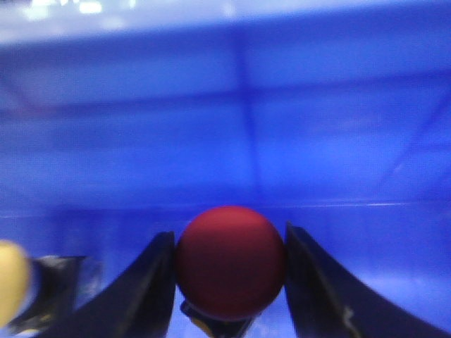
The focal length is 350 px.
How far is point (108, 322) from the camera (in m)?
0.067
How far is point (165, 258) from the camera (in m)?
0.097
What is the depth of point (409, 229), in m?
0.209
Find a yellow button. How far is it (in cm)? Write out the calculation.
Pixel: (15, 263)
Endpoints: (15, 243), (15, 315)
Span in pixels = 315 − 243 = 72 px
Actual span ≈ 3.0 cm
Distance = focal length × actual span / span in pixels = 350 × 3.0 / 72 = 14.6 cm
